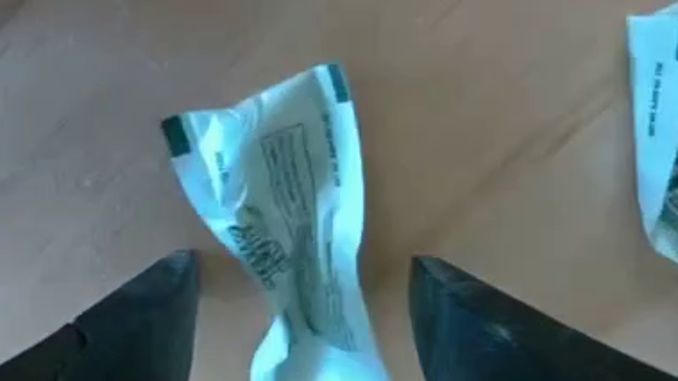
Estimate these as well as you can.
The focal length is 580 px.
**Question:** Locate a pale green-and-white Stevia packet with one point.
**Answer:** <290, 197>

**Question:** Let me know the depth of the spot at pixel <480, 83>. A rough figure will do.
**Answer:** 11 cm.

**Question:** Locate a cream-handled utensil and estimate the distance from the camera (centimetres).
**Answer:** No cream-handled utensil visible.

